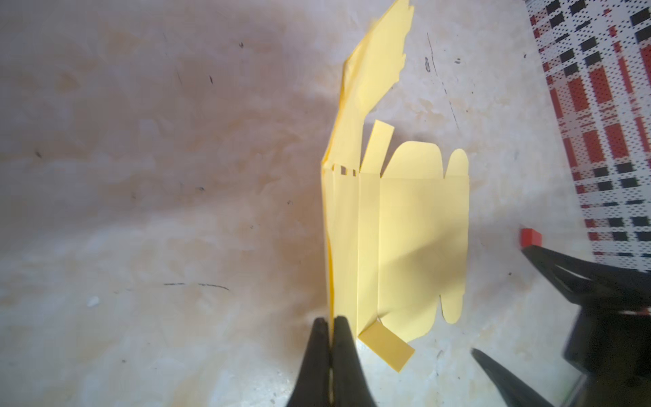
Query: How far is the point at 465,139 from the point at 281,180? Give it in centimetres.
Result: 29.9cm
Query: From the camera's point of view, which is nearer: the point at 281,180 or the point at 465,139?
Result: the point at 281,180
Query: If I'm looking through this camera, how far away is the point at 488,34? Give it in centimetres.
Result: 42.7cm
Query: Relative to the camera, is the point at 308,91 nearer than the point at 114,144? Reply YES or NO.
Result: NO
Query: Distance between the point at 308,91 and the point at 336,366 please
Give it in centimetres.
Result: 24.3cm
Query: Tell me the distance from the camera to the point at 81,249. Give it in centimetres.
Result: 16.0cm
